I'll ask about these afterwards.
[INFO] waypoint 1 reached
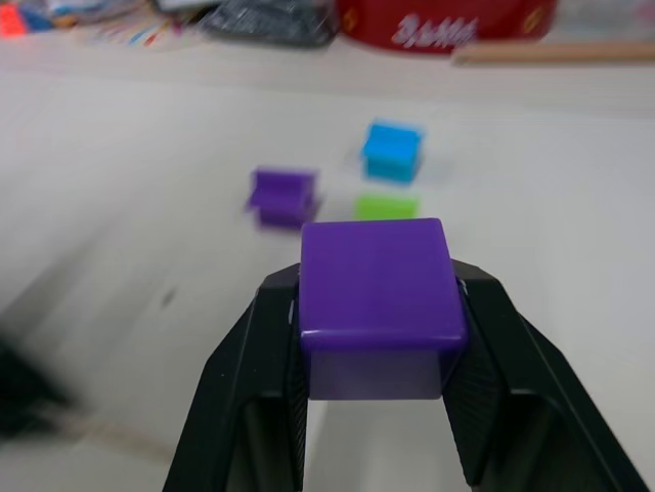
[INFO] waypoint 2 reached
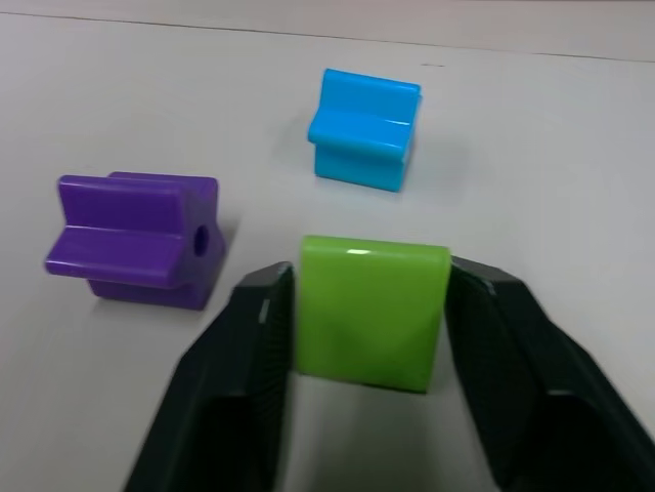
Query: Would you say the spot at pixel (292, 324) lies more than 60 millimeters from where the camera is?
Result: Yes
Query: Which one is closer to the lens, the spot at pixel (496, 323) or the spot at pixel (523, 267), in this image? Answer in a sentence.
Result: In this photo, of the spot at pixel (496, 323) and the spot at pixel (523, 267), the one closer to the camera is the spot at pixel (496, 323).
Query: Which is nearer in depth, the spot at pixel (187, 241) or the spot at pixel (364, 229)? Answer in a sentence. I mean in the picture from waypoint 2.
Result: Between the spot at pixel (187, 241) and the spot at pixel (364, 229), the one that comes first in depth is the spot at pixel (187, 241).
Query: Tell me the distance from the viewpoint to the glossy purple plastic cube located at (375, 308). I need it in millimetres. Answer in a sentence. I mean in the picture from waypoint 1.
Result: The glossy purple plastic cube located at (375, 308) is at a depth of 71 millimeters.
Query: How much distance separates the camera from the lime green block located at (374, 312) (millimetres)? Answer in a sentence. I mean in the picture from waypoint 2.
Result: The depth of the lime green block located at (374, 312) is 81 millimeters.
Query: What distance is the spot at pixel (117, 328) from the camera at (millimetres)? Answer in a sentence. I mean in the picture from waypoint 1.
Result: The distance from the camera to the spot at pixel (117, 328) comes out to 183 millimeters.
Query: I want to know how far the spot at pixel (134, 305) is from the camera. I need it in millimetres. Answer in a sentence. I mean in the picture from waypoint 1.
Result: Relative to the camera, the spot at pixel (134, 305) sits at a depth of 192 millimeters.
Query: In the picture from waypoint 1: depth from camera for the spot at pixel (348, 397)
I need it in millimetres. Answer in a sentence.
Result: Along the camera's viewing axis, the spot at pixel (348, 397) is 82 millimeters out.
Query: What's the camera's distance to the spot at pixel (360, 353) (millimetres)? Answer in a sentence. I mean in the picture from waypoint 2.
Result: The image puts the spot at pixel (360, 353) at a depth of 83 millimeters.
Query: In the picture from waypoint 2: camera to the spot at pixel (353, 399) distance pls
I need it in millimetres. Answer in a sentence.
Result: The depth of the spot at pixel (353, 399) is 86 millimeters.
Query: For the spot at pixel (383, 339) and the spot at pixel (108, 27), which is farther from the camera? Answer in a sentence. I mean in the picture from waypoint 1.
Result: Seen from the camera, of the spot at pixel (383, 339) and the spot at pixel (108, 27) the further one is the spot at pixel (108, 27).
